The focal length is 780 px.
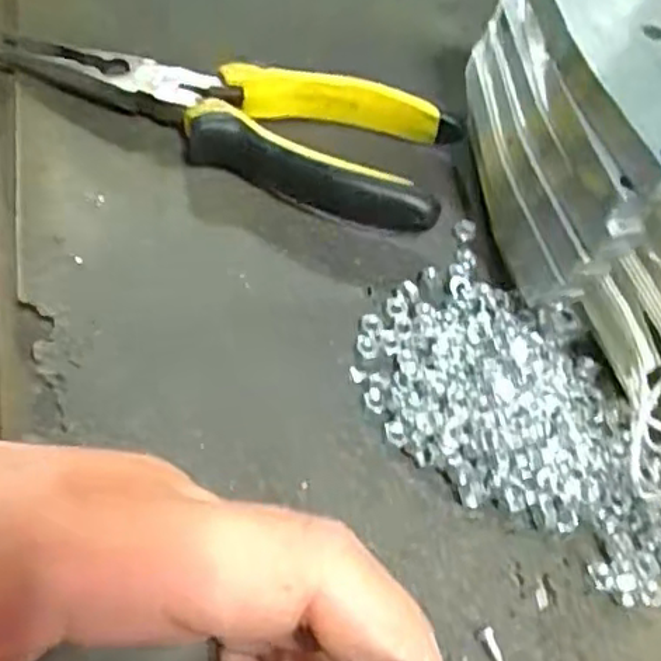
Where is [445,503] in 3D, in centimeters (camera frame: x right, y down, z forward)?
(3.5, 5.3, 24.2)

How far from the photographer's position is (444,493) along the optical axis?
0.801 ft

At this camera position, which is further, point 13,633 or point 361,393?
point 361,393

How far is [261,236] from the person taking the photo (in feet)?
0.97

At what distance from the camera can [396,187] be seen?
293 mm

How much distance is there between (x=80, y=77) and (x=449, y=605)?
0.795 ft

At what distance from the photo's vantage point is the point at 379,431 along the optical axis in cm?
25.4

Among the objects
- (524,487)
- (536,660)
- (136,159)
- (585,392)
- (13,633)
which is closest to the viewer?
(13,633)

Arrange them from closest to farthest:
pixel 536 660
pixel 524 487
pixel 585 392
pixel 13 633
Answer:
pixel 13 633
pixel 536 660
pixel 524 487
pixel 585 392

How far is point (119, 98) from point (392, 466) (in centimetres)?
18.3

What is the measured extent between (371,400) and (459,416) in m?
0.03

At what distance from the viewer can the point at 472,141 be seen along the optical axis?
32.7 cm

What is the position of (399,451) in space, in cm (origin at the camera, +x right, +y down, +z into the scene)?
(2.2, 3.8, 25.0)

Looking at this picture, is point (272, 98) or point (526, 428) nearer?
point (526, 428)

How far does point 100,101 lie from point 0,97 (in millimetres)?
43

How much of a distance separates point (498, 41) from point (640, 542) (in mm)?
196

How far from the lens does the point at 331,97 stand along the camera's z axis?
1.068 ft

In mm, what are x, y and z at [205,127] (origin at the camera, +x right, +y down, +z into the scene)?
(-48, -79, 302)

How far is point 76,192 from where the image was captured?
0.29 metres

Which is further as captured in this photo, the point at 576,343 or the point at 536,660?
the point at 576,343

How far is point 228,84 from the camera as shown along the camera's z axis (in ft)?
1.05

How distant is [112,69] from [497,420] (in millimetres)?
207

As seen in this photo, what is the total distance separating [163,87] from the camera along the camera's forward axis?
0.32 meters
